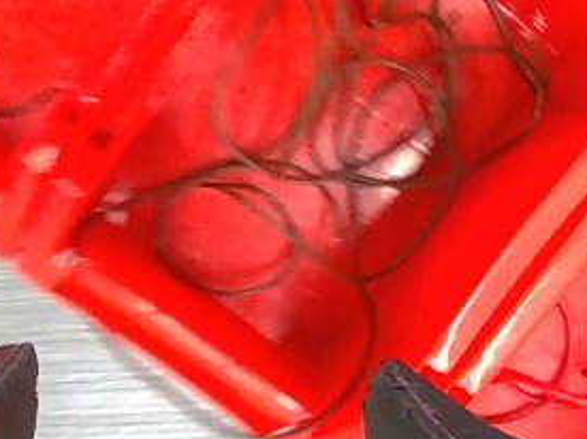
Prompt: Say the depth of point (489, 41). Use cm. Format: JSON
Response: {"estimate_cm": 29.5}

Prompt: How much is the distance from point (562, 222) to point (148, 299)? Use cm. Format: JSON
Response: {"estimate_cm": 12.3}

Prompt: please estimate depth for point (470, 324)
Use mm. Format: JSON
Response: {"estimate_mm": 232}

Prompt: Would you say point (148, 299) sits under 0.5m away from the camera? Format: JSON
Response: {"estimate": true}

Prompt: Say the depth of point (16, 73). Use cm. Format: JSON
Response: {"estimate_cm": 28.7}

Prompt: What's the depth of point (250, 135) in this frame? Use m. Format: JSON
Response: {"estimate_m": 0.296}

